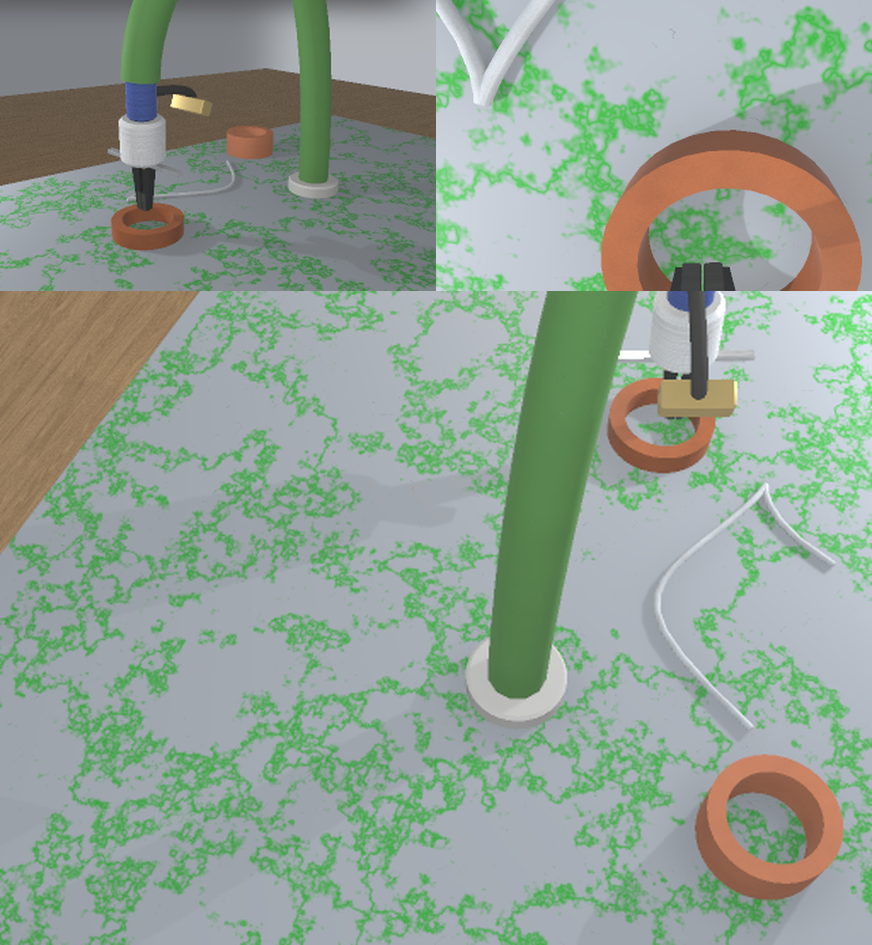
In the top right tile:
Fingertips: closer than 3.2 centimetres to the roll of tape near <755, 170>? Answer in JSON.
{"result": false}
